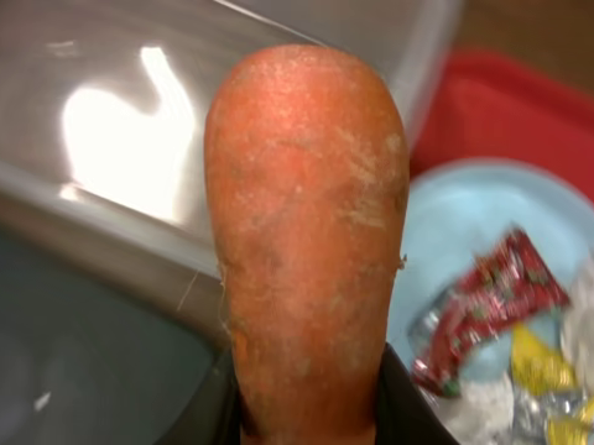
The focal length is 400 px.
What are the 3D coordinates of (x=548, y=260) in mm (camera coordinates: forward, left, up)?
(262, -169, -25)

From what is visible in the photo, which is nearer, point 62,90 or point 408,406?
point 408,406

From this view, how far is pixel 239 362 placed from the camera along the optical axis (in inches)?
2.81

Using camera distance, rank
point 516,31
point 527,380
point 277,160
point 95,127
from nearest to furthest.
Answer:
1. point 277,160
2. point 527,380
3. point 95,127
4. point 516,31

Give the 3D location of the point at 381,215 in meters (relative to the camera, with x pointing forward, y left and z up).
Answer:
(0.063, -0.013, 0.001)

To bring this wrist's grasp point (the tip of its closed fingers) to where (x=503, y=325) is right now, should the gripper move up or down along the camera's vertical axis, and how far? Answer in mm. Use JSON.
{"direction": "down", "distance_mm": 29}

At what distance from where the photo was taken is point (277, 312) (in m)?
0.062

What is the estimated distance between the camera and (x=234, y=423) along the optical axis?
77mm

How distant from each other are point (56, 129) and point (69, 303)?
0.374ft

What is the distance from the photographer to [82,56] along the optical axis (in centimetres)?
27.6

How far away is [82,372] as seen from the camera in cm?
24.5

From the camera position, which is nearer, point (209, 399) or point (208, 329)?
point (209, 399)

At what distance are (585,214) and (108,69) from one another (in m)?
0.332

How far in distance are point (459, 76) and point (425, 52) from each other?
30mm

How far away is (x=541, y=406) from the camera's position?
0.744 ft

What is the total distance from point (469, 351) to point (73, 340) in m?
0.243

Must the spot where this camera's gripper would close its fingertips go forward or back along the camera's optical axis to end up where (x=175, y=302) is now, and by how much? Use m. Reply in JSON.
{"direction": "forward", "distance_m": 0.159}

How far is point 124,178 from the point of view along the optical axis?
0.264 m

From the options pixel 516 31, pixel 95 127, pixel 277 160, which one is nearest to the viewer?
pixel 277 160

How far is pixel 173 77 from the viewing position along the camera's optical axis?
276 millimetres

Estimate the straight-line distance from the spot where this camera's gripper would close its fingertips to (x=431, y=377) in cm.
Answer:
17.8

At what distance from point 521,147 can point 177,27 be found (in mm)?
256

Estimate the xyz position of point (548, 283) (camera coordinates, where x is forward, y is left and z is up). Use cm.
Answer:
(23.3, -15.1, -3.7)

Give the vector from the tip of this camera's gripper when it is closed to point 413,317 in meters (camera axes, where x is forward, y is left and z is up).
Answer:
(0.158, -0.072, -0.026)

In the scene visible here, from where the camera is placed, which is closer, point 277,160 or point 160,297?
point 277,160

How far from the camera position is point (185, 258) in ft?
0.847

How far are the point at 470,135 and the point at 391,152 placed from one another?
9.59 inches
